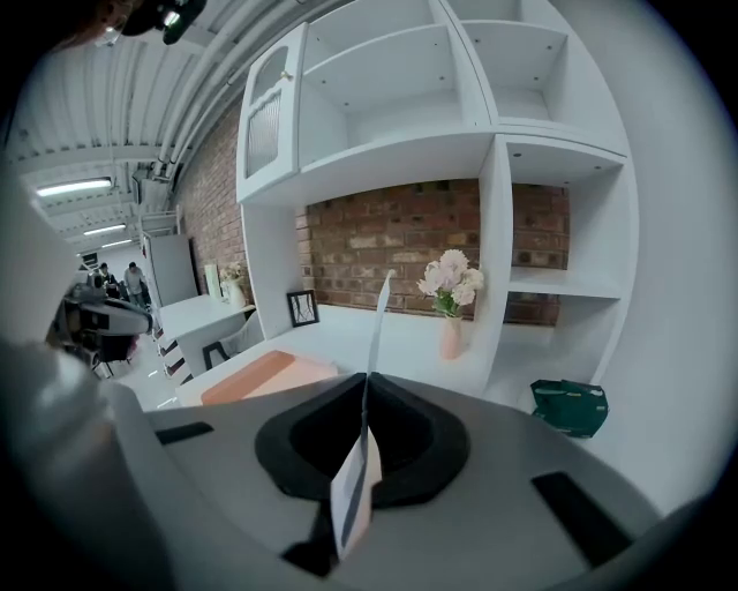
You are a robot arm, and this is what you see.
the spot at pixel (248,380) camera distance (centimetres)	36.4
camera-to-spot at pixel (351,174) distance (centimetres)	40.2
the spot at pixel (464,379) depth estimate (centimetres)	38.0
